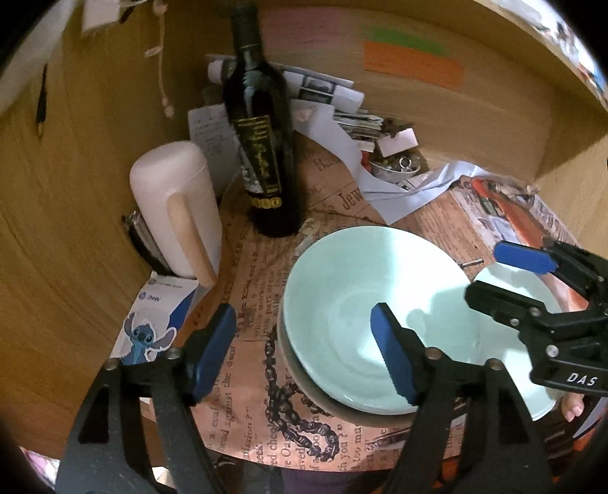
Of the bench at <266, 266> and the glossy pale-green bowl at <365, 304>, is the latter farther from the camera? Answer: no
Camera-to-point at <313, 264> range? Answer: The point at <313, 264> has a depth from the camera of 16.7 centimetres.
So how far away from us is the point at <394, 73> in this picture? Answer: The camera is separated from the point at <394, 73> by 31.4 centimetres.
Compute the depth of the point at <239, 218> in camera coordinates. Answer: Along the camera's viewing axis, the point at <239, 218> is 30.2 centimetres out.
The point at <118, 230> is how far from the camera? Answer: In this image, the depth of the point at <118, 230> is roughly 17.5 centimetres.
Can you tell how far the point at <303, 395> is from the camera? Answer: The estimated depth of the point at <303, 395> from the camera is 15.9 centimetres.
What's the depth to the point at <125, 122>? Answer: Judging by eye, the point at <125, 122> is 15.2 centimetres from the camera.
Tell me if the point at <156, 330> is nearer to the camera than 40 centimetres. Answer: yes
